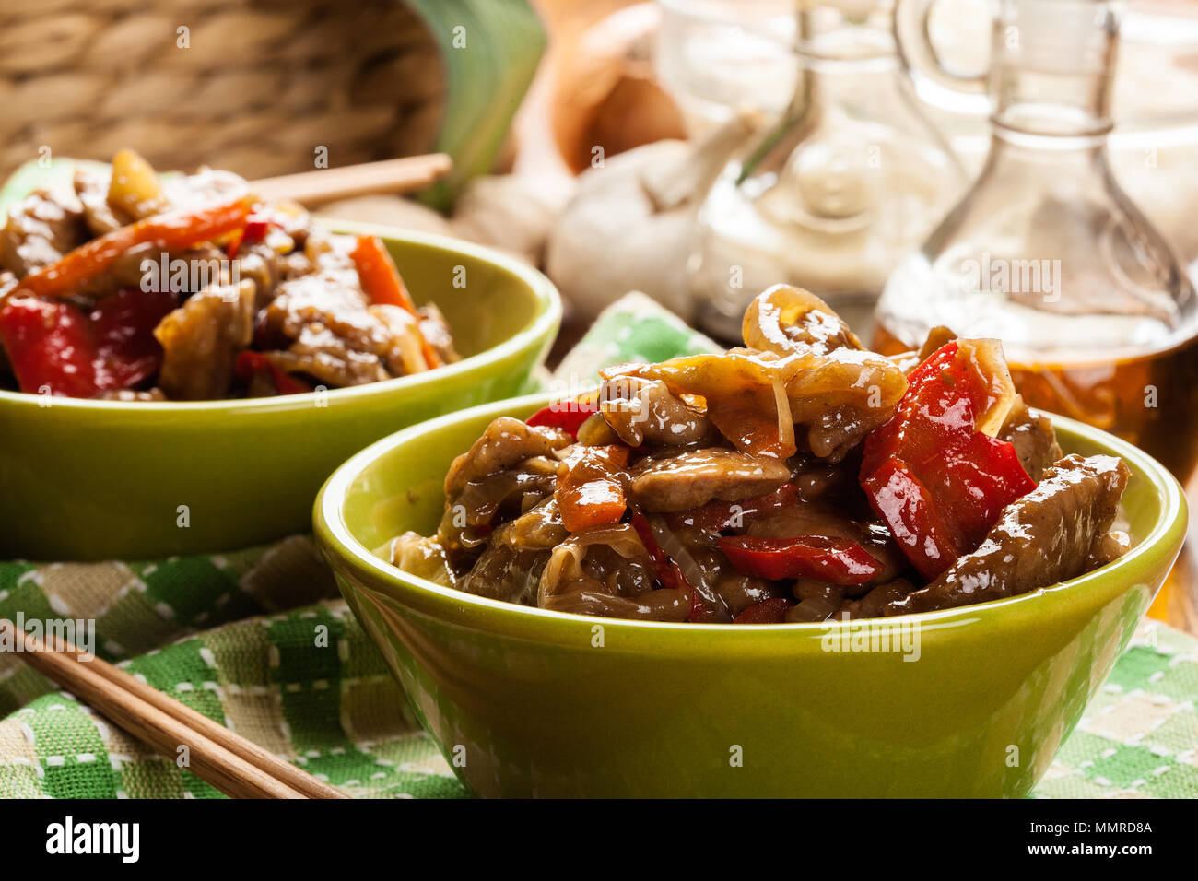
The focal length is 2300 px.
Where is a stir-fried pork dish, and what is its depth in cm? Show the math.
Pixel: (779, 483)
Edge pixels: (390, 543), (1121, 465)
Apparent size = √((1121 − 390)² + (543 − 465)²) = 735 px
True size ≈ 11.8 cm
Depth = focal length × true size / apparent size = 2300 × 11.8 / 735 = 36.9 cm
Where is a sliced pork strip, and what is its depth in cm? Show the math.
Pixel: (1034, 537)
Edge pixels: (887, 614), (1127, 475)
Apparent size = √((1127 − 887)² + (614 − 475)²) = 277 px
True size ≈ 4.3 cm
Depth = focal length × true size / apparent size = 2300 × 4.3 / 277 = 35.7 cm
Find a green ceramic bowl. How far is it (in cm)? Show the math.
Pixel: (734, 673)
Edge pixels: (368, 630), (1098, 685)
Apparent size = √((1098 − 368)² + (685 − 630)²) = 732 px
True size ≈ 11.1 cm
Depth = focal length × true size / apparent size = 2300 × 11.1 / 732 = 34.9 cm
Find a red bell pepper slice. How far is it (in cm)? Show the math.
Pixel: (939, 464)
Edge pixels: (934, 577), (946, 344)
Apparent size = √((946 − 934)² + (577 − 344)²) = 233 px
True size ≈ 3.8 cm
Depth = focal length × true size / apparent size = 2300 × 3.8 / 233 = 37.5 cm
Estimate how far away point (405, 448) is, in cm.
42.0
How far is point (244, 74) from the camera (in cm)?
74.7
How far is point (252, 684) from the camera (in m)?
0.428
